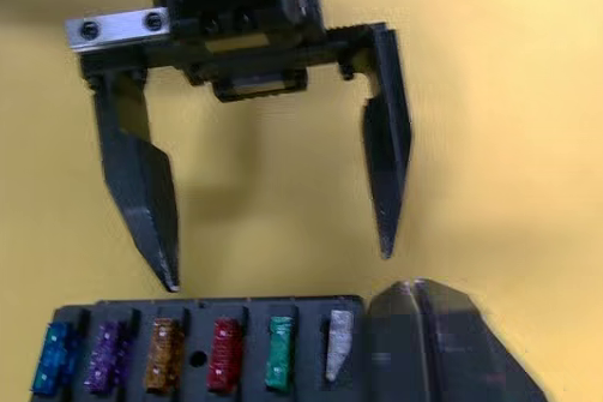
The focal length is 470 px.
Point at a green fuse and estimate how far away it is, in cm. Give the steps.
Pixel: (279, 359)
Edges: (276, 389), (282, 317)
Span in pixels = sqrt((282 - 276)^2 + (389 - 317)^2) = 72 px
True span: about 2.1 cm
Depth = focal length * true span / span in pixels = 470 * 2.1 / 72 = 13.7 cm
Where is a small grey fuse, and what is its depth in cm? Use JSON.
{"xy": [341, 322], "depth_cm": 14.3}
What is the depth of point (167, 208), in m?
0.16
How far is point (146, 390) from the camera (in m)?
0.13
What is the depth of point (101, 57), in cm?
14.6
